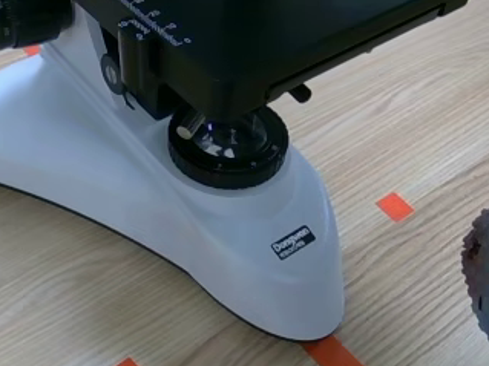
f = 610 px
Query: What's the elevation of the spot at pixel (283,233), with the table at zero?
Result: Roughly 5.9 centimetres
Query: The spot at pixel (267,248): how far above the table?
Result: Roughly 5.7 centimetres
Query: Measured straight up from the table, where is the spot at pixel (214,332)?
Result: Roughly 0.0 centimetres
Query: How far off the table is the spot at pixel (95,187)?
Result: Roughly 4.5 centimetres
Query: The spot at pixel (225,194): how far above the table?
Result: Roughly 7.1 centimetres
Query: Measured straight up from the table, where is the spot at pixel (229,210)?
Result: Roughly 6.7 centimetres
